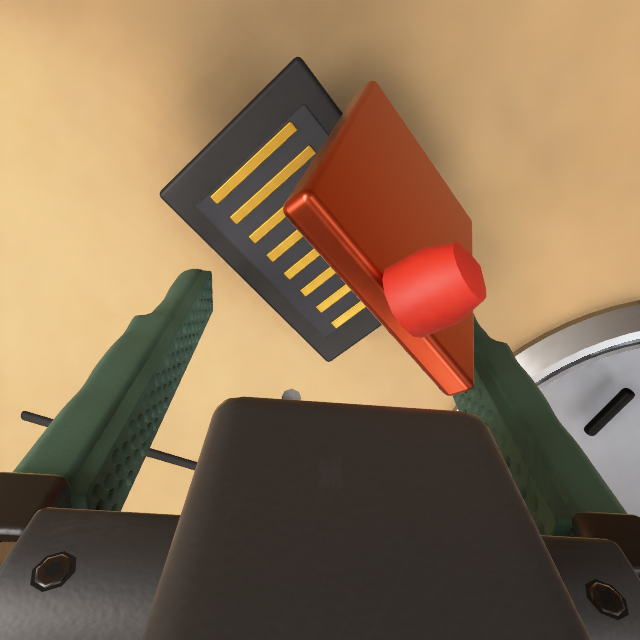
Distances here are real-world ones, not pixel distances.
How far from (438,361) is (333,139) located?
5.5cm

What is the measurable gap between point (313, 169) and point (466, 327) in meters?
0.055

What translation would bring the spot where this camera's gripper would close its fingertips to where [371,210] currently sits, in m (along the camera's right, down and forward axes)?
(0.011, -0.016, -0.071)

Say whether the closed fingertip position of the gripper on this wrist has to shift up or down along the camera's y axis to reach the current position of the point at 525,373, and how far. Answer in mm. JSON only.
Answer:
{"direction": "down", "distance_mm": 22}

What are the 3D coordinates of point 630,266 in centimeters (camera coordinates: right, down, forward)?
(16.4, -2.8, 23.6)

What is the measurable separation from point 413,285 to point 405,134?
0.077 m

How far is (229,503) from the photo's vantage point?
3.8 cm

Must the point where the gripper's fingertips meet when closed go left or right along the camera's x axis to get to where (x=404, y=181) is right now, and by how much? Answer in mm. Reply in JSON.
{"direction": "right", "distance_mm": 22}

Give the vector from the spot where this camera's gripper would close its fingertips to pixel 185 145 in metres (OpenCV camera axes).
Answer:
(-0.061, -0.071, 0.033)

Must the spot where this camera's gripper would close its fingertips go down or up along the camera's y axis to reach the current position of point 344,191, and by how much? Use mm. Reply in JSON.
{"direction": "up", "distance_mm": 18}

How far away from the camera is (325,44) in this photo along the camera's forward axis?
18.5cm

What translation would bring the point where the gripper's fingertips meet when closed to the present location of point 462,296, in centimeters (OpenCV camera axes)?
(2.5, 0.4, -9.0)

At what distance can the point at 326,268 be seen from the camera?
18.0 cm

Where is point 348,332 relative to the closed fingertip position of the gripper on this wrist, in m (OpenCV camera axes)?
(0.012, 0.013, 0.027)

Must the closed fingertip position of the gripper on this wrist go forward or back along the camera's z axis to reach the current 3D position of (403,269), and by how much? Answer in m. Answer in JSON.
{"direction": "back", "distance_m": 0.085}

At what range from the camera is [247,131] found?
0.156 metres

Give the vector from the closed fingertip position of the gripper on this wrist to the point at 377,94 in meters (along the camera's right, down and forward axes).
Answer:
(0.017, -0.059, -0.036)

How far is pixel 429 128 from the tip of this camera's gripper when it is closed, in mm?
98

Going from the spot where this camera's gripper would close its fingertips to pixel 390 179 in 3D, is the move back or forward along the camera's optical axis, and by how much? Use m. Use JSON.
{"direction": "back", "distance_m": 0.055}

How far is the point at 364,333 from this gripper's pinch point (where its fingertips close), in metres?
0.036
